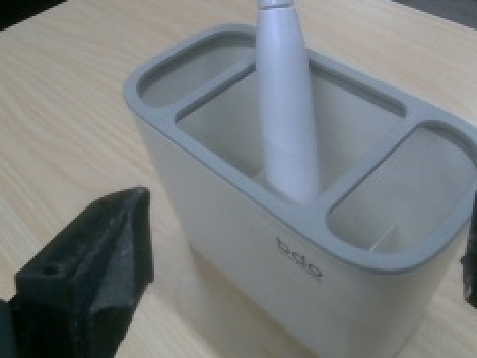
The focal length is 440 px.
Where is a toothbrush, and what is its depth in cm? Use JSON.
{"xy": [287, 116], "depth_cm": 18.6}
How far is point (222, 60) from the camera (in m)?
0.223
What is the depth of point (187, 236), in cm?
26.2
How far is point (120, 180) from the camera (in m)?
0.306
